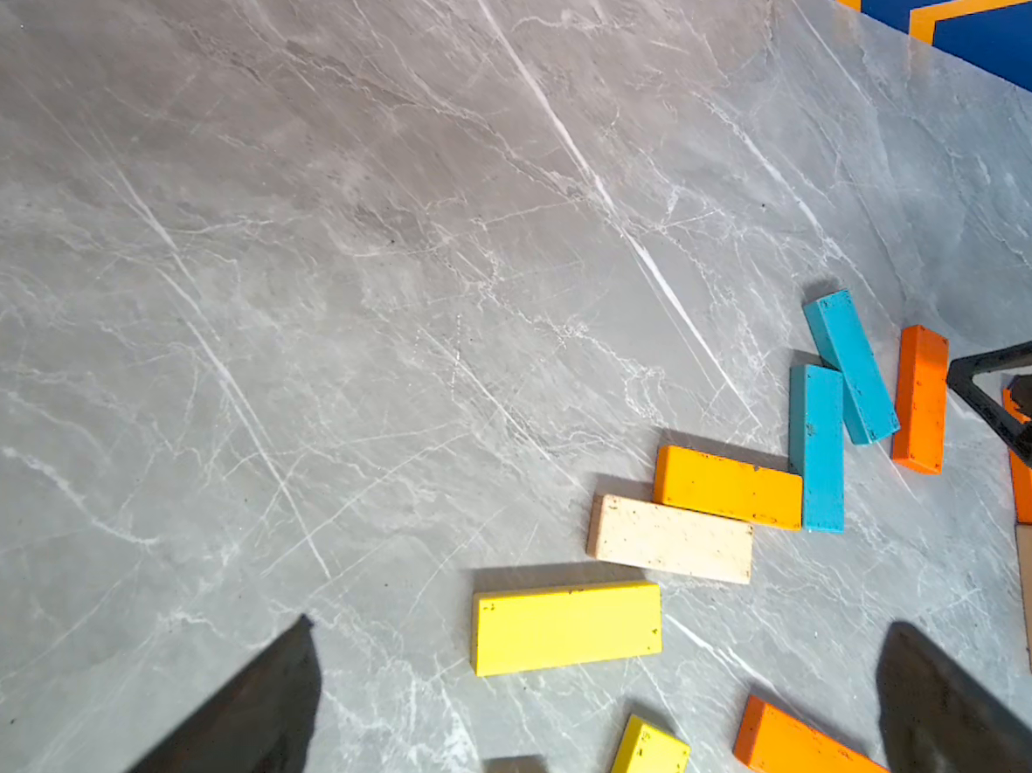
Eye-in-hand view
- What's the end-to-end length of the yellow block at pixel [596, 623]? In centimetres, please. Answer in a sentence.
- The longest visible dimension of the yellow block at pixel [596, 623] is 8.8 cm.
- Range to the orange block at pixel [782, 746]? In centimetres, please. Answer in a sentence.
- The distance between the camera and the orange block at pixel [782, 746] comes out to 29.3 cm.
